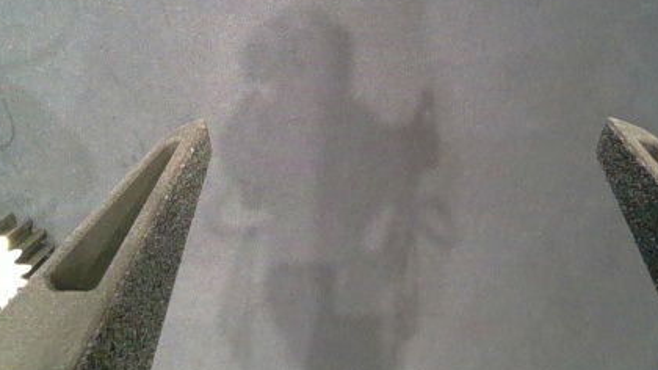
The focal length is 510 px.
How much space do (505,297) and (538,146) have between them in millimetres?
109

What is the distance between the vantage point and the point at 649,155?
0.338ft

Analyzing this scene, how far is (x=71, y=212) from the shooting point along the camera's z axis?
31.6 centimetres

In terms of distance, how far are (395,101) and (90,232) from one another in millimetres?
243

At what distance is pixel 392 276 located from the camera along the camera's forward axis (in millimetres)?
345

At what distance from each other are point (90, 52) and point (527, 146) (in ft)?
0.890

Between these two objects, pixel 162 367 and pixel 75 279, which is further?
pixel 162 367

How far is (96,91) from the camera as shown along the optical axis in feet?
0.972

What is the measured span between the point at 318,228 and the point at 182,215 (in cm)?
22.2

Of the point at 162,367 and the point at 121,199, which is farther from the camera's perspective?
the point at 162,367

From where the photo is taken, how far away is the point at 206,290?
1.107 feet

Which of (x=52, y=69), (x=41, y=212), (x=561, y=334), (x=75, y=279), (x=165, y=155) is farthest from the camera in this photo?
(x=561, y=334)

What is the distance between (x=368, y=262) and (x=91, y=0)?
227 millimetres

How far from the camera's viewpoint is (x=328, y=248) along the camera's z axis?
33.5cm

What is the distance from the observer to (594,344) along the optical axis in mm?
374

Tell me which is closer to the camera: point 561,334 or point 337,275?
point 337,275

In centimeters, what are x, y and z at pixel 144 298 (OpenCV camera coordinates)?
(-3.2, 1.9, 9.1)

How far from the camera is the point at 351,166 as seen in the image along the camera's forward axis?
0.321 metres

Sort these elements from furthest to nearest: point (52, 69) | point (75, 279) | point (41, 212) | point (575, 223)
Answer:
point (575, 223) > point (41, 212) > point (52, 69) > point (75, 279)

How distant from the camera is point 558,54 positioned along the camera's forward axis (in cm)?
30.9

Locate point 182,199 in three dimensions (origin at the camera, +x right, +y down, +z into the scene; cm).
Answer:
(-3.1, 0.3, 11.1)

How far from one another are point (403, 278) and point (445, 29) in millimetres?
165

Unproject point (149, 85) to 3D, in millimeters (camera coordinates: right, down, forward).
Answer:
(-103, -58, 298)
